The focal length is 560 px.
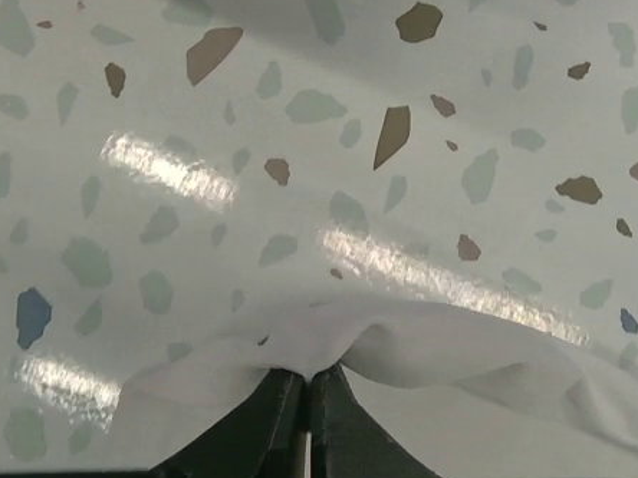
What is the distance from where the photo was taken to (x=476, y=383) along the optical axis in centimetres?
20.8

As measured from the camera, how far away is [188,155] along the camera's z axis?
0.21 m

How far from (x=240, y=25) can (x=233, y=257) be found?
0.285 ft

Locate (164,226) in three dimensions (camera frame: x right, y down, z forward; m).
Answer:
(-0.056, -0.005, 0.208)

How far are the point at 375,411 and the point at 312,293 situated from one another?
2.00 inches

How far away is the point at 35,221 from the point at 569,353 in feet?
0.68

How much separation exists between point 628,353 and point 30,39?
25.7cm

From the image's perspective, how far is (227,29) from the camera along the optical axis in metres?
0.21

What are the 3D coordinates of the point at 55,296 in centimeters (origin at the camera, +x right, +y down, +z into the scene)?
(-9.5, 2.1, 20.4)

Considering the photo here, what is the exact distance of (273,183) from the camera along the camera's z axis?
212 millimetres

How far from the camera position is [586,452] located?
21.2 centimetres

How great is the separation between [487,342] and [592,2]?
14.3 centimetres

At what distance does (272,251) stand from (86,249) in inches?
2.63

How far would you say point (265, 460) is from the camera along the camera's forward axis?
0.08 metres

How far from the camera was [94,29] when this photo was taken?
21.1cm

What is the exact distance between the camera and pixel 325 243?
0.21 m

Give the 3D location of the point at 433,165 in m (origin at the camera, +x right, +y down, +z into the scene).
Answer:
(0.044, -0.028, 0.216)

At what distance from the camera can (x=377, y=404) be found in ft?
0.68
